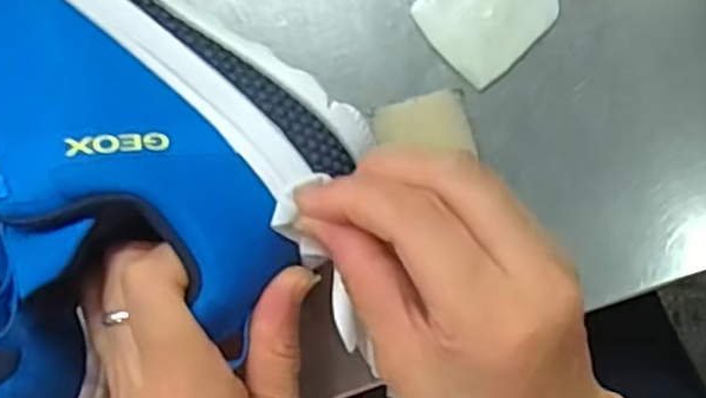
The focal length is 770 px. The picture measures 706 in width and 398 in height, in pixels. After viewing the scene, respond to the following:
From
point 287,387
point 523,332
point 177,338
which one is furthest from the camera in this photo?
point 287,387

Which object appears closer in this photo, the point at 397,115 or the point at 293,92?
the point at 293,92

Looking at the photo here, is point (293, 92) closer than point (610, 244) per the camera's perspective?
Yes

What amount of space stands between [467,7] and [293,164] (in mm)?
115

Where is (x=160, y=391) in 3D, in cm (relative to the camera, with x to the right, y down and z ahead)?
(-6.0, 6.1, 24.7)

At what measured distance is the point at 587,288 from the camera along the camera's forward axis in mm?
333

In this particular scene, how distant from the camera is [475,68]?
1.077 ft

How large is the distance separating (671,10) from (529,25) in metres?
0.06

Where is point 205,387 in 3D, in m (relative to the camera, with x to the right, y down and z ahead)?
(-0.046, 0.060, 0.246)

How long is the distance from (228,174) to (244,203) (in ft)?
0.03

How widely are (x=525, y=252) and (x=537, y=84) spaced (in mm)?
124

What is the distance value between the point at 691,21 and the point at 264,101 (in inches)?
7.35

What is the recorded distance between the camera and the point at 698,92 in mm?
323

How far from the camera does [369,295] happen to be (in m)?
0.25

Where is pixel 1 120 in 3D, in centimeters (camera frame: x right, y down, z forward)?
(-11.1, -2.4, 26.4)

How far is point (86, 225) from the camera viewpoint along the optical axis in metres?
0.26

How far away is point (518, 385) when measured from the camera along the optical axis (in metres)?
0.22

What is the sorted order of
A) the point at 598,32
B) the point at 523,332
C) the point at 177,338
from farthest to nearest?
1. the point at 598,32
2. the point at 177,338
3. the point at 523,332

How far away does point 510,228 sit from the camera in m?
0.23

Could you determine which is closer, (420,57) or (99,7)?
(99,7)

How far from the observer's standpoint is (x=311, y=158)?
0.27 m

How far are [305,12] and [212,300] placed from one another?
0.14 m

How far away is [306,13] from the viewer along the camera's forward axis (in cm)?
34.0
